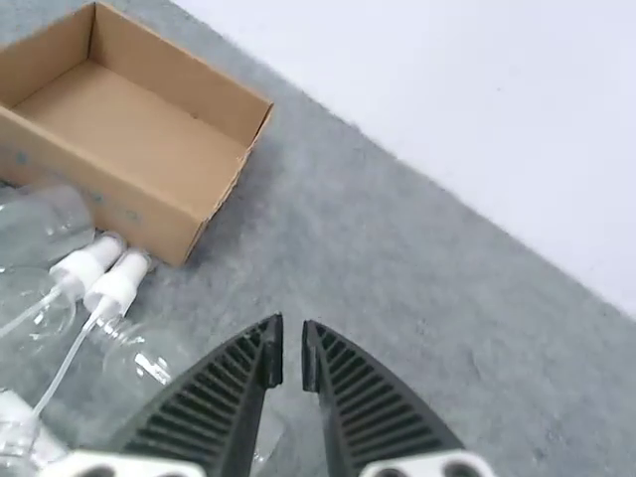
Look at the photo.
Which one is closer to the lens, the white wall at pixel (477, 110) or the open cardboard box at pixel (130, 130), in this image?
the open cardboard box
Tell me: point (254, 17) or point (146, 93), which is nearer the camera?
point (146, 93)
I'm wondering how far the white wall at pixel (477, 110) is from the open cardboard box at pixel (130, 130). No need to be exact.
34 cm
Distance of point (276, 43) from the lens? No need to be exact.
50 cm
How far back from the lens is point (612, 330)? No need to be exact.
53 cm
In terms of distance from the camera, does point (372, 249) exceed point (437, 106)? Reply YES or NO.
NO
